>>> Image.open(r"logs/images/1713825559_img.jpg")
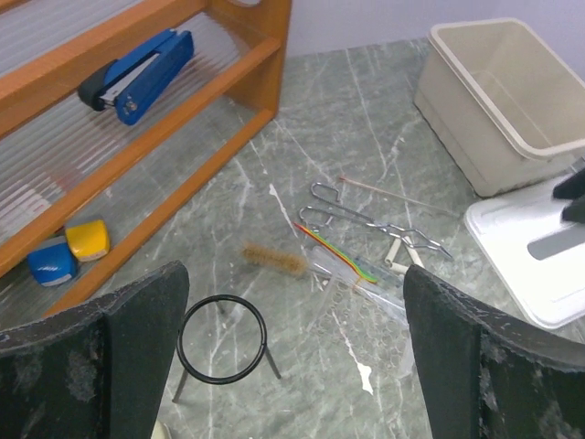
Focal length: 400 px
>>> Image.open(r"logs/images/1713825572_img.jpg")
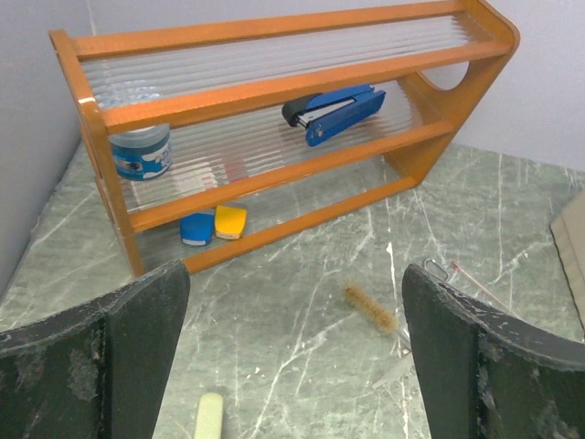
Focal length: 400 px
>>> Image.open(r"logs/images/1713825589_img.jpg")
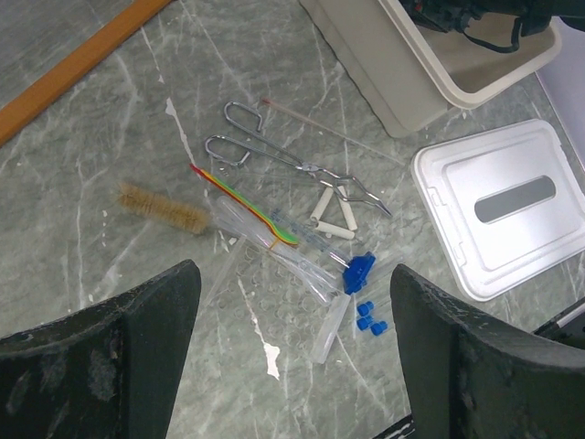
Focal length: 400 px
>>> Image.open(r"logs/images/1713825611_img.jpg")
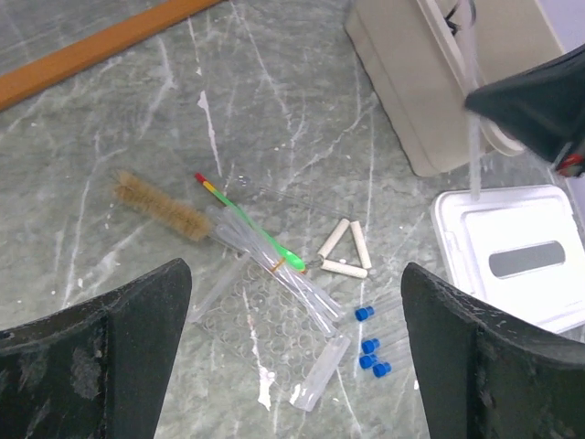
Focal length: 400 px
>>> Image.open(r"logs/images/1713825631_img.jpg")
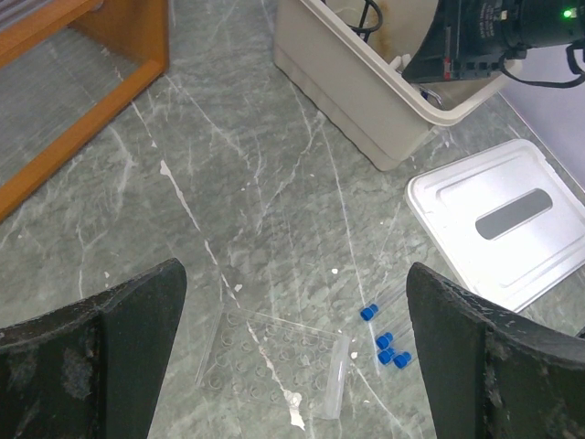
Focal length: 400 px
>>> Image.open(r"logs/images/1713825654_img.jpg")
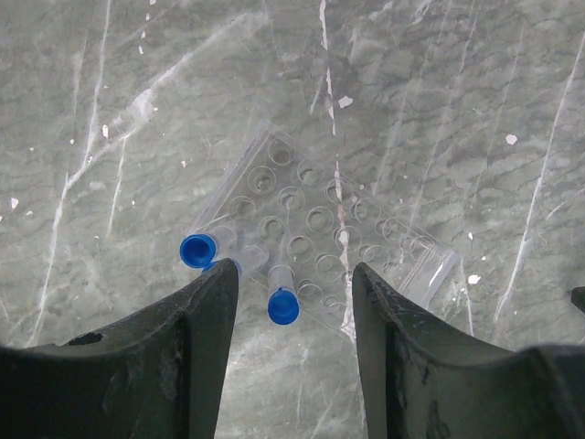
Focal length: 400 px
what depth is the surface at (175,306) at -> It's roughly 9.8 cm from the lens.
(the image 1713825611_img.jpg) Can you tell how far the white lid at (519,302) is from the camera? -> It's roughly 50.6 cm from the lens.
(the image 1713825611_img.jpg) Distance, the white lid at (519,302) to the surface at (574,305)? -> The distance is about 11.7 cm.
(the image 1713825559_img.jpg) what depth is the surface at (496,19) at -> Maybe 67.9 cm.
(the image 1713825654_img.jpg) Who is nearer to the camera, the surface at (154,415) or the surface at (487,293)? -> The surface at (154,415) is nearer the lens.
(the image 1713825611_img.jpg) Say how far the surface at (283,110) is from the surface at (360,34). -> Looks like 15.8 cm.
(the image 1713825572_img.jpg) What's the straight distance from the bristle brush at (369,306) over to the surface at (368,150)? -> My estimate is 21.3 cm.
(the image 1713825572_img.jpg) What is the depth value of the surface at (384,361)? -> It's 52.4 cm away.
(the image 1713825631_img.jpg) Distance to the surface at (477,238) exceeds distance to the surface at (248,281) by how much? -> Just about 8.6 cm.
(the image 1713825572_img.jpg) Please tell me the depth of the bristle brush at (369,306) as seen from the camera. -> I'd say 54.0 cm.
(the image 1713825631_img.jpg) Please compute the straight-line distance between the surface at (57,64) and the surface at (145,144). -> Just about 15.4 cm.
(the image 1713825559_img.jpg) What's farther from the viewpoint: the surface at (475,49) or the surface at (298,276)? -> I think the surface at (475,49).
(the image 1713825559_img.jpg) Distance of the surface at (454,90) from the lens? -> Somewhere near 61.6 cm.
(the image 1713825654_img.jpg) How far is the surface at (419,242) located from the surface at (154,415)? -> They're about 20.8 cm apart.
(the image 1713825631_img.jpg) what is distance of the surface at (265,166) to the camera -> 49.8 cm.
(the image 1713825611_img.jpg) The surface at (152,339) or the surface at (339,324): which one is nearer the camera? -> The surface at (152,339) is in front.
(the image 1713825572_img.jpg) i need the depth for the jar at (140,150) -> The camera is 39.4 cm from the jar at (140,150).
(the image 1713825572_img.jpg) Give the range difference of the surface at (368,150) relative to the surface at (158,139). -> The surface at (368,150) sits 11.8 cm further back.
